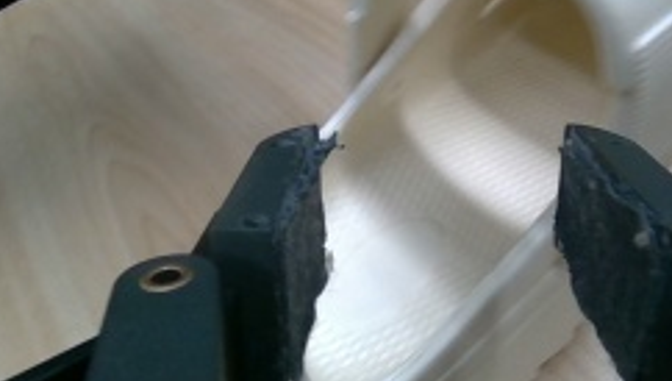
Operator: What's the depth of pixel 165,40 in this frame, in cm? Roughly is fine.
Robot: about 32 cm
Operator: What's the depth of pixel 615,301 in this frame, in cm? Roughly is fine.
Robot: about 8 cm
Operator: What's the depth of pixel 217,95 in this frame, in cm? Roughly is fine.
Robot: about 29 cm
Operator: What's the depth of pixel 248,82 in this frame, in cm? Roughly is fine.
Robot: about 29 cm
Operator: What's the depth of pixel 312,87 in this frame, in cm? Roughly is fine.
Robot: about 27 cm
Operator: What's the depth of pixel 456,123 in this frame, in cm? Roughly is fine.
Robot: about 19 cm
